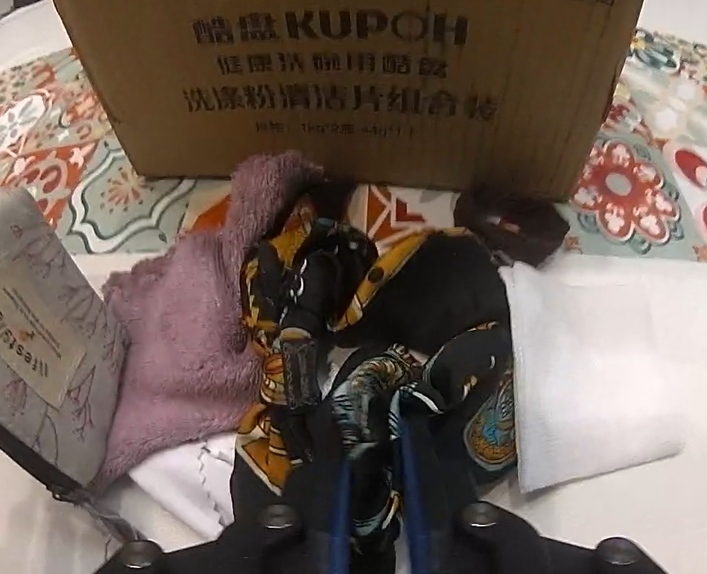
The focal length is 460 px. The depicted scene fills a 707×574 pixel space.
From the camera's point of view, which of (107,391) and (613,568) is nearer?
(613,568)

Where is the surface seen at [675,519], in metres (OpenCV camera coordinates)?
(0.123, 0.089, 0.128)

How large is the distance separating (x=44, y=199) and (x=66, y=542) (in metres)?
0.21

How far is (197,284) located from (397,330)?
0.08m

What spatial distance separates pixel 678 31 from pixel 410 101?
1.347ft

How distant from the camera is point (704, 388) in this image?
154mm

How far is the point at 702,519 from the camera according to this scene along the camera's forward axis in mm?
125

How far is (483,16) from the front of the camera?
13.3 cm

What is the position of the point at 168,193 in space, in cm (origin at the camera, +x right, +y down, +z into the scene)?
(-10.1, -5.1, 23.4)

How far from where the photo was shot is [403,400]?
0.407 ft

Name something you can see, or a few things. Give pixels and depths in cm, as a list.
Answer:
- dark patterned scarf (369, 315): 15.3 cm

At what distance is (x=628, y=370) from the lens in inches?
6.42

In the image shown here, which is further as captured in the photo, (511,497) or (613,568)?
(511,497)

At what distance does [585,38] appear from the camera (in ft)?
0.42

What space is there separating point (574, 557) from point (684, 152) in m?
0.28

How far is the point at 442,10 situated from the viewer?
0.14 meters

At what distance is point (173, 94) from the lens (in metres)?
0.18

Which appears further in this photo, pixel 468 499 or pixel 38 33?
pixel 38 33
